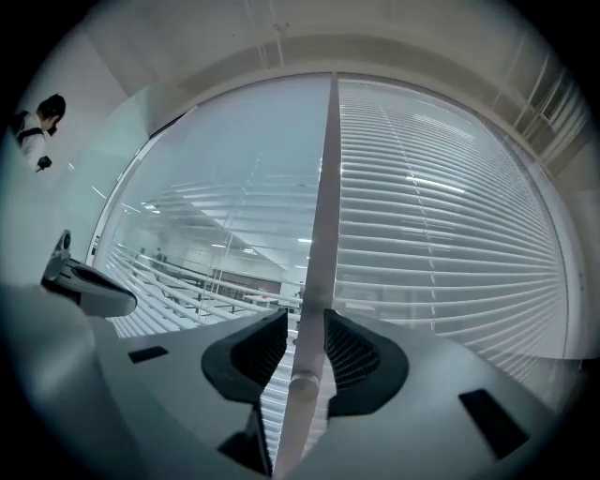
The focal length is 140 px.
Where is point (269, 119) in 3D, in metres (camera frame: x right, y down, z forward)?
(-0.093, -0.354, 0.343)

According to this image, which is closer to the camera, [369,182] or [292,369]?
[292,369]

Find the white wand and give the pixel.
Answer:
[304,384]

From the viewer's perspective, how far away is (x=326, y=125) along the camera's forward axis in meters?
0.252

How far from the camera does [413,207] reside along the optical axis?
0.161 m

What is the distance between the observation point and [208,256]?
0.210 metres

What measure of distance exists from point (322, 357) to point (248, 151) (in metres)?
0.398

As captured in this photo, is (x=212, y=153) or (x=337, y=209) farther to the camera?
(x=212, y=153)

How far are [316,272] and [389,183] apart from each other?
16.5 cm

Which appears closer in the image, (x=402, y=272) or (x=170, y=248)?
(x=402, y=272)

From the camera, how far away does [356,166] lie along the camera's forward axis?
0.645 ft

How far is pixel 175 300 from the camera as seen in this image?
18.6cm

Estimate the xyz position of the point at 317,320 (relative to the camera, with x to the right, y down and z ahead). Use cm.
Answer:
(1.6, 8.0, 12.6)

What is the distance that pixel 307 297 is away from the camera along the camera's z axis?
0.137 m

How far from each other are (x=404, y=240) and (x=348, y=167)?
0.132 metres

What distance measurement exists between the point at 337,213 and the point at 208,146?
45.0cm

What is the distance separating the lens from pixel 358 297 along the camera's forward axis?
0.136 metres

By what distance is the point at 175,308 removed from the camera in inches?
6.92
